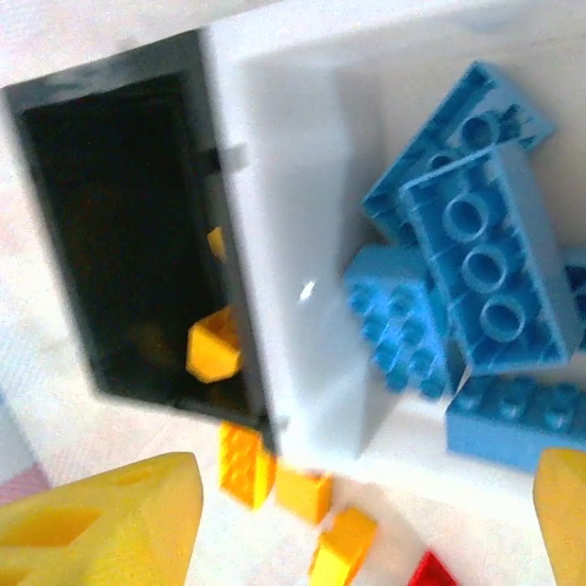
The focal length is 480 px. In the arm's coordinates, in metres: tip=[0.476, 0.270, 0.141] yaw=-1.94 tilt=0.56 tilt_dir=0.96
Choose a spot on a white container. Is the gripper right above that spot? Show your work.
White container: pixel (324, 86)
Spot straight below the gripper: (483, 343)
Offset right in the image: about -0.057 m
Offset up in the image: about 0.078 m
Image right, in the arm's axes = (cos(yaw), sin(yaw)) = (cos(-1.94), sin(-1.94)) = (-0.361, -0.933)
Image up, in the arm's axes = (-sin(yaw), cos(yaw)) = (0.933, -0.361)
Move = offset right * image right + offset up * image up = -0.057 * (-0.361, -0.933) + 0.078 * (0.933, -0.361) = (0.093, 0.025) m
New position = tip + move = (0.476, 0.270) + (0.093, 0.025) = (0.569, 0.295) m
Length of the move = sqrt(0.093^2 + 0.025^2) = 0.096 m
Lined up (within 0.02 m)? 0.096 >= 0.02, so no
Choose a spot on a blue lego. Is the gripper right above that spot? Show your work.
Blue lego: pixel (476, 213)
Spot straight below the gripper: (483, 343)
Offset right in the image: about -0.005 m
Offset up in the image: about 0.040 m
Image right, in the arm's axes = (cos(yaw), sin(yaw)) = (cos(-1.94), sin(-1.94)) = (-0.361, -0.933)
Image up, in the arm's axes = (-sin(yaw), cos(yaw)) = (0.933, -0.361)
Move = offset right * image right + offset up * image up = -0.005 * (-0.361, -0.933) + 0.040 * (0.933, -0.361) = (0.039, -0.010) m
New position = tip + move = (0.476, 0.270) + (0.039, -0.010) = (0.515, 0.260) m
Length of the move = sqrt(0.039^2 + (-0.010)^2) = 0.040 m
Lined up (within 0.02 m)? 0.040 >= 0.02, so no
